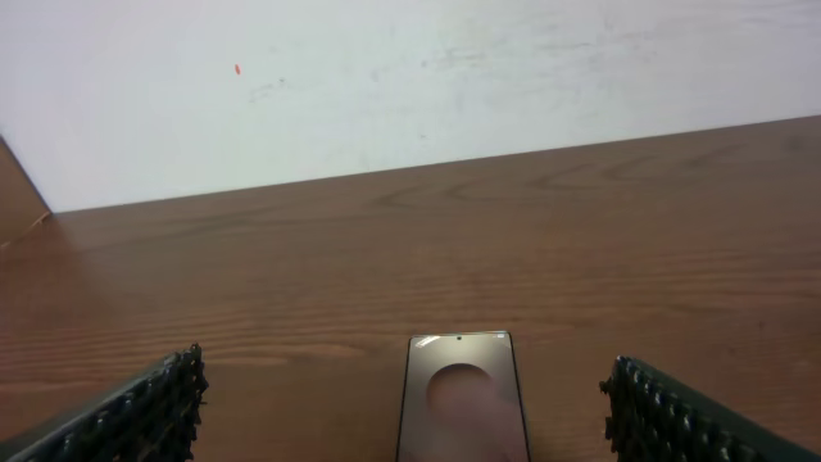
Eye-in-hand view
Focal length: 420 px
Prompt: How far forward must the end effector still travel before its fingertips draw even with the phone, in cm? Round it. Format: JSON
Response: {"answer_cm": 11}

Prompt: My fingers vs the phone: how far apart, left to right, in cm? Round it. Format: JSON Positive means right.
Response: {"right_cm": 3}

